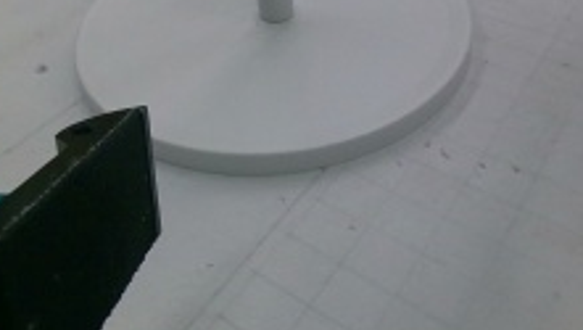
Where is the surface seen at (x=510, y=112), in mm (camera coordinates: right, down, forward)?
(103, -25, 260)

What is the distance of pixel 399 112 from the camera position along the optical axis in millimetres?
251

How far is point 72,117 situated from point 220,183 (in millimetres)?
88

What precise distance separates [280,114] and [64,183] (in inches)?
7.26

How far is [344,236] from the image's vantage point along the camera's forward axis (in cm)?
22.5

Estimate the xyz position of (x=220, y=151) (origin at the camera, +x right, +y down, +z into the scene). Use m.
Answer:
(-0.029, -0.006, 0.245)

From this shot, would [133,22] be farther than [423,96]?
Yes

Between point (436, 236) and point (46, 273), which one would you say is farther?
point (436, 236)

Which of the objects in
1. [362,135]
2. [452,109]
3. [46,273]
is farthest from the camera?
[452,109]

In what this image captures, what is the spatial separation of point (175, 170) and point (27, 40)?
14.2cm

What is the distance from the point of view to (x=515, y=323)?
0.20 meters

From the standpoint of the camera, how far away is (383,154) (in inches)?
9.83

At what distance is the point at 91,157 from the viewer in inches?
3.20

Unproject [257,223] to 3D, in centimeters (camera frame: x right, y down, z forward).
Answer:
(-1.3, 2.2, 23.2)

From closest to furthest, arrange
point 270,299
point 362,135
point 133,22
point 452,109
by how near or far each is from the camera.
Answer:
point 270,299
point 362,135
point 452,109
point 133,22

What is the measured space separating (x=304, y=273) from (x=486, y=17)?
189 millimetres

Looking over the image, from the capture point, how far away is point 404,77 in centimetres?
26.7

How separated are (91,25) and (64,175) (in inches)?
10.37

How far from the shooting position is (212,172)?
252 millimetres

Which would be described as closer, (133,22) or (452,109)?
(452,109)

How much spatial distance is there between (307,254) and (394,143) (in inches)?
2.65

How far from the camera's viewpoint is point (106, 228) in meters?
0.09

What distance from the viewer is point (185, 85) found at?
0.903 ft
